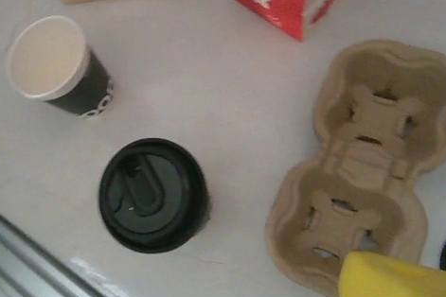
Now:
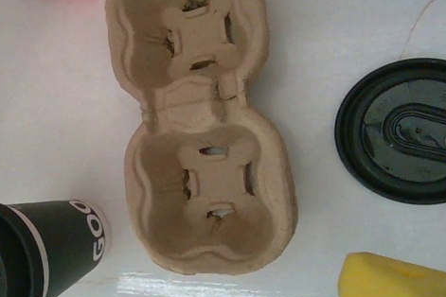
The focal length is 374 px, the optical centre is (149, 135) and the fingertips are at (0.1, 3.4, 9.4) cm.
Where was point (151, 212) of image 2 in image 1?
[287, 223]
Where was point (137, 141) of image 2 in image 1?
[306, 167]
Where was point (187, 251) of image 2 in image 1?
[305, 266]
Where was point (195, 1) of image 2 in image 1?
[390, 93]
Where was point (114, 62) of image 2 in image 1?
[318, 103]
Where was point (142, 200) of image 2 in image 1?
[286, 211]
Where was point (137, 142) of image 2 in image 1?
[305, 168]
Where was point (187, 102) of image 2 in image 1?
[367, 162]
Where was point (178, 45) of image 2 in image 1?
[357, 117]
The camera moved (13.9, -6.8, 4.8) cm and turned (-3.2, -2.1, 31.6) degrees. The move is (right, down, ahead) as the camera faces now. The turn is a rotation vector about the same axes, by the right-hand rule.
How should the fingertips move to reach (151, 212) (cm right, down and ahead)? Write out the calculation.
Match in image 1: (287, 223)
Lens distortion: small
Corrected for the turn = (287, 223) rotated by (3.2, 2.1, -31.6) degrees = (322, 114)
Shift in x = 322 - 151 = 171 px
Pixels from centre = 322 - 149 = 173 px
Depth = (focal length · move right - pixels from centre · move ahead) / shift = (374 · 13.9 - 173 · 4.8) / 171 = (5198.6 - 830.4) / 171 = 4368.2 / 171 = 25.5 cm
Right of the camera = (x - centre x) · depth / focal length = (151 - 149) · 25.5 / 374 = 0.1 cm
Down from the camera = (y - centre y) · depth / focal length = (212 - 135) · 25.5 / 374 = 5.2 cm
From the fingertips = (right, down, depth) - fingertips = (0.1, 5.2, 25.5) - (0.1, 3.4, 9.4) = (0.0, 1.8, 16.1) cm
Between the fingers? no
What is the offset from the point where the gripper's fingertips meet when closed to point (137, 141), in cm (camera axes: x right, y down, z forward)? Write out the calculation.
Match in image 1: (306, 167)
Lens distortion: small
Corrected for the turn = (306, 167) rotated by (3.2, 2.1, -31.6) degrees = (310, 55)
Shift in x = 310 - 137 = 173 px
Pixels from centre = 310 - 149 = 161 px
Depth = (focal length · move right - pixels from centre · move ahead) / shift = (374 · 13.9 - 161 · 4.8) / 173 = (5198.6 - 772.8) / 173 = 4425.8 / 173 = 25.6 cm
Right of the camera = (x - centre x) · depth / focal length = (137 - 149) · 25.6 / 374 = -0.8 cm
Down from the camera = (y - centre y) · depth / focal length = (141 - 135) · 25.6 / 374 = 0.4 cm
From the fingertips = (right, down, depth) - fingertips = (-0.8, 0.4, 25.6) - (0.1, 3.4, 9.4) = (-0.9, -3.0, 16.2) cm
Between the fingers? no
